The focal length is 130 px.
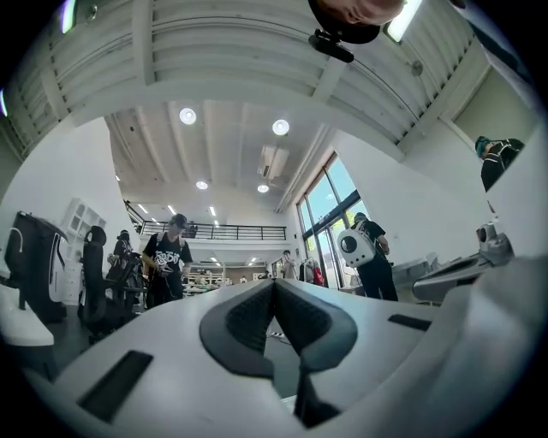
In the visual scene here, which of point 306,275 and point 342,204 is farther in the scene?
point 306,275

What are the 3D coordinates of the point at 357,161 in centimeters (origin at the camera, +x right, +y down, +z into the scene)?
(211.7, -136.1, 272.1)

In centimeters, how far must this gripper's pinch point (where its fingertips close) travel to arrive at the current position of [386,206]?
299.1

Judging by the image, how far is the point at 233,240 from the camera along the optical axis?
18.403 feet

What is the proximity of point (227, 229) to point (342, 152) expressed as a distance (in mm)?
5527

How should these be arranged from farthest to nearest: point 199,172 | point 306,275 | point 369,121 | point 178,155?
point 199,172, point 178,155, point 306,275, point 369,121

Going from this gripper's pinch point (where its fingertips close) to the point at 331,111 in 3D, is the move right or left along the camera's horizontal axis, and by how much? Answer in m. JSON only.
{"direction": "right", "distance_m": 0.682}

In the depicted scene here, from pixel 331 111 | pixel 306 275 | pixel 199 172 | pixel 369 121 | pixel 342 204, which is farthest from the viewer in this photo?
pixel 199 172

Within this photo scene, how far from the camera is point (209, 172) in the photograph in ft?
19.531

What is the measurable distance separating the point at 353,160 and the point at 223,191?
5.908m

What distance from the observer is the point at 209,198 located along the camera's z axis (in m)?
6.161

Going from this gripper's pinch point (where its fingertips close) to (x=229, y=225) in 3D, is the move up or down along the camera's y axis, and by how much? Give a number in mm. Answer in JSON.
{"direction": "down", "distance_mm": 398}

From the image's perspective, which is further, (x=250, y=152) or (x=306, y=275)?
(x=250, y=152)

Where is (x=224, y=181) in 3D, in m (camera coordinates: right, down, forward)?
(-2.496, -1.803, 6.449)

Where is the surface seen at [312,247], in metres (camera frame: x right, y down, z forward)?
(1.639, 1.282, 4.969)

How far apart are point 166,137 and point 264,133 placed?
4.111 m

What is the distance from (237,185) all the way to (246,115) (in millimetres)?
3481

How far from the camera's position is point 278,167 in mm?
5083

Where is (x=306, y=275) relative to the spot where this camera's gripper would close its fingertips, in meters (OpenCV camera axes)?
(1.155, 2.011, 3.998)

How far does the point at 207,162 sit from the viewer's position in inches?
215.97

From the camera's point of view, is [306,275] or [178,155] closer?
[306,275]

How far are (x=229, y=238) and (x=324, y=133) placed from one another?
18.723 ft

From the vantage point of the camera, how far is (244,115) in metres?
3.779

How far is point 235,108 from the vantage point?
11.927 feet

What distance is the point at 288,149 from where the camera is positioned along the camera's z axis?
5.040 m

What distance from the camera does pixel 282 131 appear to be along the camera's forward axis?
3632mm

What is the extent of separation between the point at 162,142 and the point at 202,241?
475.1 cm
